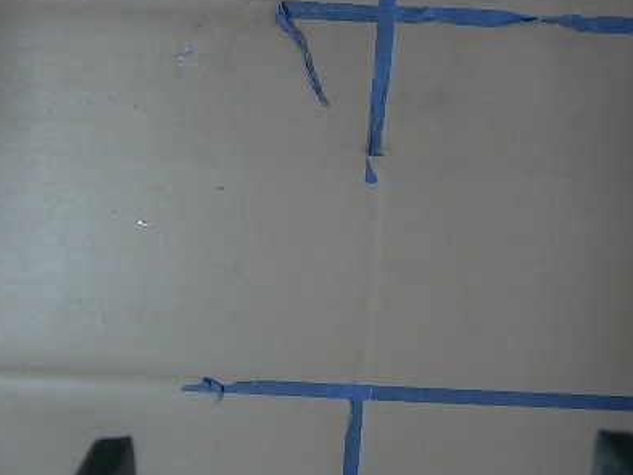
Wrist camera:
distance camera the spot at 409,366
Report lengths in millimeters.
Approximately 495 mm.
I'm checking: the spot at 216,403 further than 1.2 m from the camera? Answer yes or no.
No.
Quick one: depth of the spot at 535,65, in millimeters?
Around 446 mm.
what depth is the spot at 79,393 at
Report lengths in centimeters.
It's about 49.4 cm away.
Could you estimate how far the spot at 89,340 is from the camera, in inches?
The depth is 19.1 in.
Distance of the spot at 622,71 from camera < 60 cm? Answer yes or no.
Yes.
